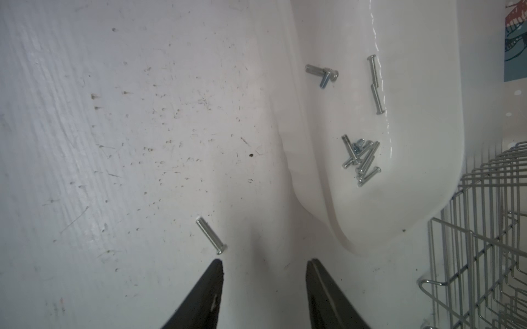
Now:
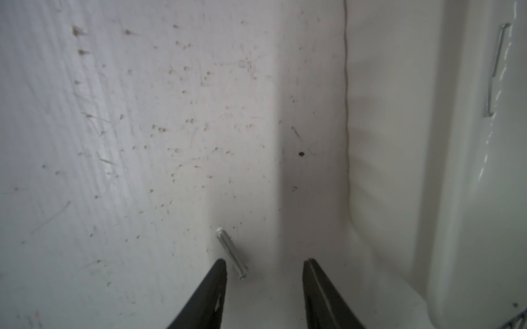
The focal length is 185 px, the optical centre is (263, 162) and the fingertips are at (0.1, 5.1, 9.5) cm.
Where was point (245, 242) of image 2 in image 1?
[219, 226]
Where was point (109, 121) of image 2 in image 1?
[114, 148]
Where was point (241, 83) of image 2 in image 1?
[201, 113]
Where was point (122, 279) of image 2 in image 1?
[126, 265]
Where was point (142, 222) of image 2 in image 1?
[139, 217]
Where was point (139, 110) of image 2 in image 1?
[134, 138]
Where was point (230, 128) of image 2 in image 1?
[197, 143]
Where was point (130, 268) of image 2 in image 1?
[132, 255]
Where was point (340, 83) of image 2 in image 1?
[268, 105]
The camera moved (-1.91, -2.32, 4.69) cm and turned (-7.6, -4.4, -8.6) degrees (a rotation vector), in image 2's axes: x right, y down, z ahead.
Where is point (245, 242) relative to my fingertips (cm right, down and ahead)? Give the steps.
Match in image 1: (219, 226)
Lens distortion: small
Without the rotation = (219, 226) rotated by (7.6, 4.4, 8.6) degrees = (228, 193)
Shift in y = 193 − 242 = -49 px
Pixels from centre = 193 − 162 = 31 px
Depth = (focal length × move down − pixels from centre × move ahead) / shift = (185 × (-2.32) − 31 × 4.69) / (-49) = (-429.2 − 145.39) / (-49) = -574.59 / (-49) = 11.7 cm
Right of the camera ≈ -1.1 cm
Down from the camera ≈ 4.7 cm
From the fingertips = (right, down, depth) − fingertips = (-1.1, 4.7, 11.7) − (0.1, 5.1, 9.5) = (-1.2, -0.4, 2.2) cm
Between the fingers? no
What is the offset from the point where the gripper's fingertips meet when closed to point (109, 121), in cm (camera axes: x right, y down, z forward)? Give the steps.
Match in image 1: (114, 148)
Lens distortion: small
Without the rotation = (114, 148) rotated by (7.6, 4.4, 8.6) degrees = (138, 104)
Shift in x = 138 − 109 = 29 px
Pixels from centre = 138 − 263 = -125 px
Depth = (focal length × move right − pixels from centre × move ahead) / shift = (185 × (-1.91) − (-125) × 4.69) / 29 = (-353.35 − (-586.25)) / 29 = 232.9 / 29 = 8.0 cm
Right of the camera = (x − centre x) × depth / focal length = (109 − 263) × 8.0 / 185 = -6.7 cm
Down from the camera = (y − centre y) × depth / focal length = (121 − 162) × 8.0 / 185 = -1.8 cm
From the fingertips = (right, down, depth) − fingertips = (-6.7, -1.8, 8.0) − (0.1, 5.1, 9.5) = (-6.8, -6.9, -1.5) cm
Between the fingers? no
